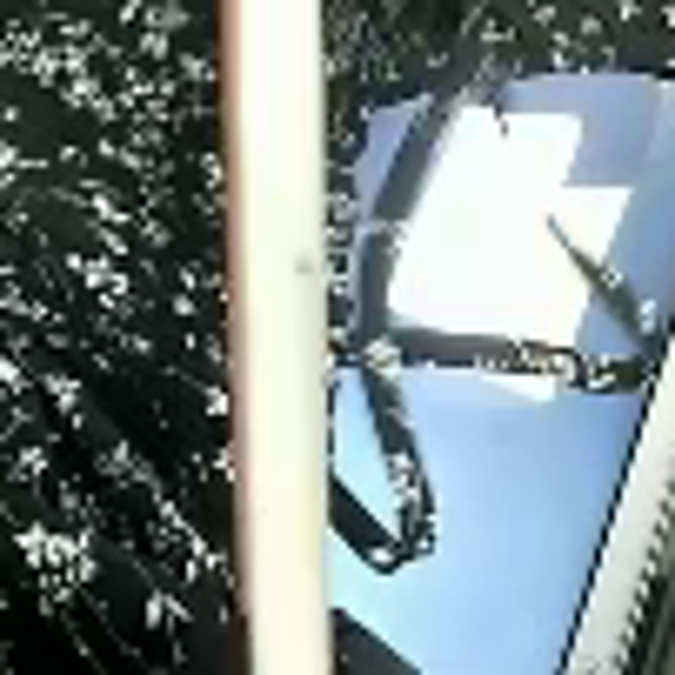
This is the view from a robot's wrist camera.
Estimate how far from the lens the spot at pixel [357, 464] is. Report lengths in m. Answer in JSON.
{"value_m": 0.348}
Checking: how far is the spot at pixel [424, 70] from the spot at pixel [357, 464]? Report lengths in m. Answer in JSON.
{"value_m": 0.097}
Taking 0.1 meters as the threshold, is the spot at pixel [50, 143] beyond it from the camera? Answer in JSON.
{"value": true}
